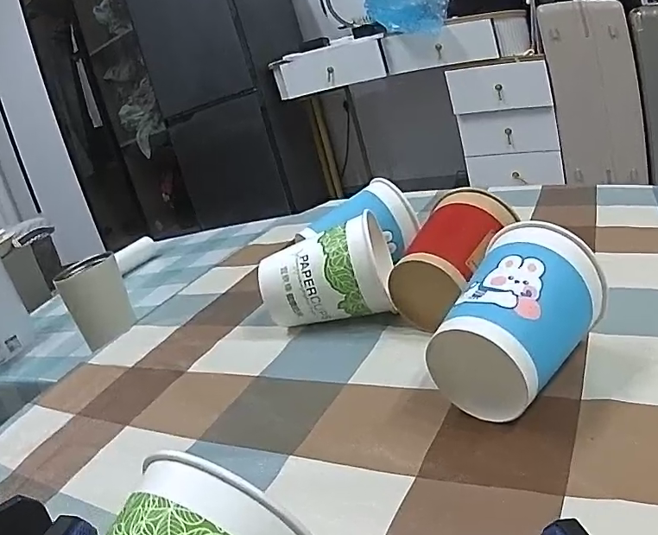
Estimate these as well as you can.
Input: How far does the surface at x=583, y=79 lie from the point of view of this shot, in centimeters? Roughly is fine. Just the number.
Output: 157
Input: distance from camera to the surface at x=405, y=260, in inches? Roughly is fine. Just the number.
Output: 13
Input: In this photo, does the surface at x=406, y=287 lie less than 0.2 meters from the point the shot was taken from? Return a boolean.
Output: False
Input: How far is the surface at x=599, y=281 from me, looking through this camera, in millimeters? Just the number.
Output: 263
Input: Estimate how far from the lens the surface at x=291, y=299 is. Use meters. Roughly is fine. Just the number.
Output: 0.38
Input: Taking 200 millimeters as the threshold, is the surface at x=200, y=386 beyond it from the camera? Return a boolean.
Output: True
